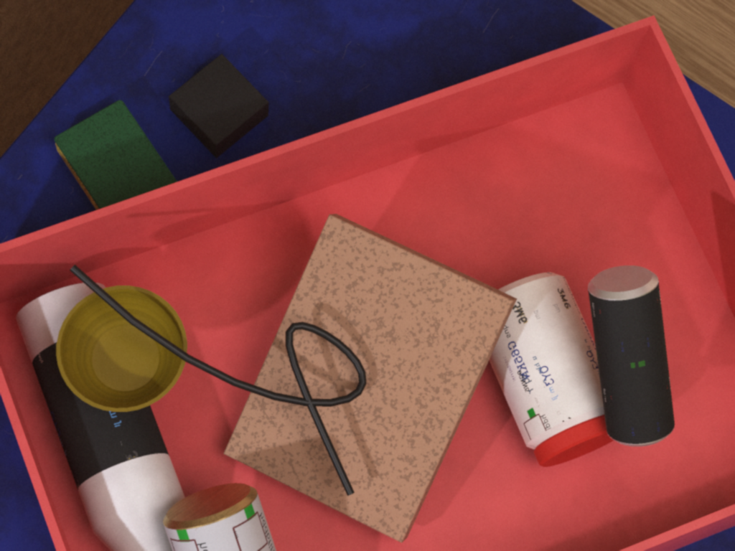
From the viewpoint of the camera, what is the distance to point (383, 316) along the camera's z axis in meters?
1.456

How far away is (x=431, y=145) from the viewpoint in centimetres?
159.4

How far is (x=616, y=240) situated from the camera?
1.592 metres

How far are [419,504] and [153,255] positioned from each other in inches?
12.33

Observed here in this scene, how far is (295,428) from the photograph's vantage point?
147.6cm

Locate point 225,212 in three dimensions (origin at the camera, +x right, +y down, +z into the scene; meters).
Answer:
(-0.119, -0.053, 1.546)

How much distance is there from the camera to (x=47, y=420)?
1.512m

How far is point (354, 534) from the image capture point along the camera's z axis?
149.9 cm

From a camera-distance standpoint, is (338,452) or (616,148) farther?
(616,148)

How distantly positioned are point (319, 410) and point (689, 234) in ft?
1.209

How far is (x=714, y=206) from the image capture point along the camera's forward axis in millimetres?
1531

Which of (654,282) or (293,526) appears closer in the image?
(654,282)

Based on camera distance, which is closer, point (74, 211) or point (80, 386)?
point (80, 386)

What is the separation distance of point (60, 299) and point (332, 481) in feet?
0.849

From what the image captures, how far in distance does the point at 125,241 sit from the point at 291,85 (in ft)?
0.708

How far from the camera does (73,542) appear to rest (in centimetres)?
148.3

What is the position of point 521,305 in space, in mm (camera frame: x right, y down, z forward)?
(123, 24, 1481)
